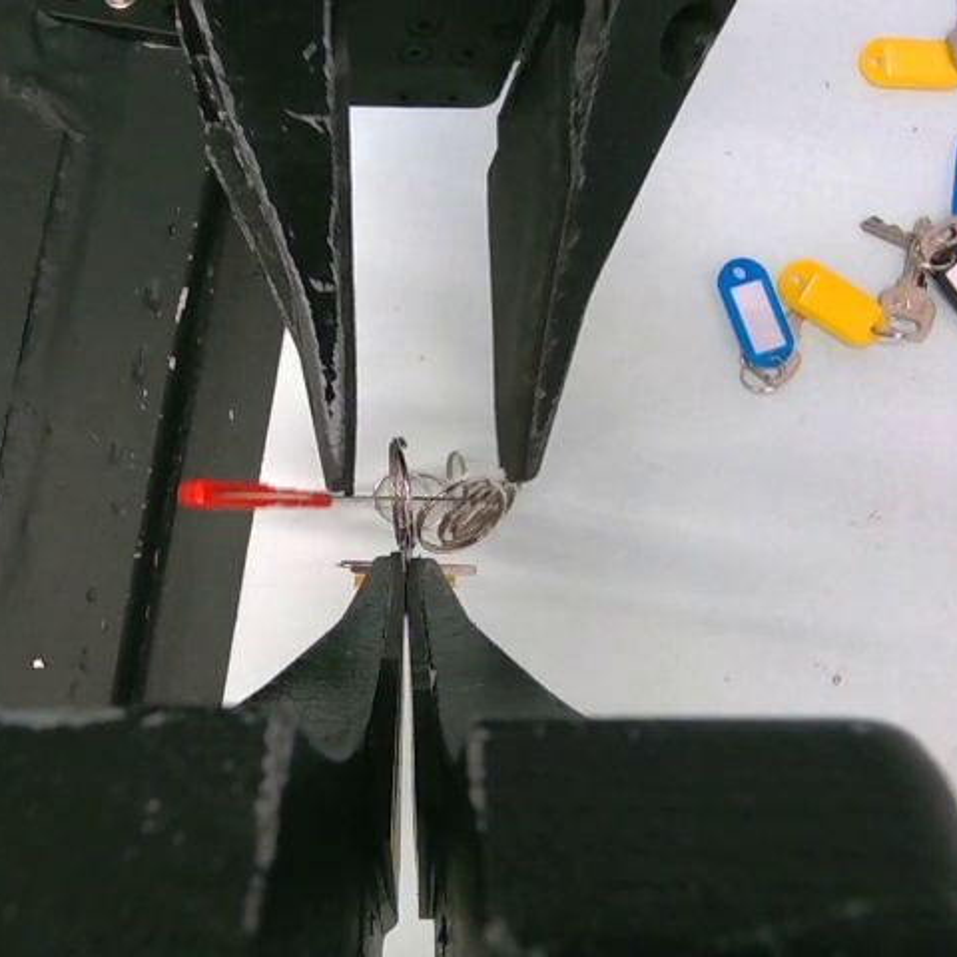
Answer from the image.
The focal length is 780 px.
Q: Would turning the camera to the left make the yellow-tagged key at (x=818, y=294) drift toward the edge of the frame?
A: yes
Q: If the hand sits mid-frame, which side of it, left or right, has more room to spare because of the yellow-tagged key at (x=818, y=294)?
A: left
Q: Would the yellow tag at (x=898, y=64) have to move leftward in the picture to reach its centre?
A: yes
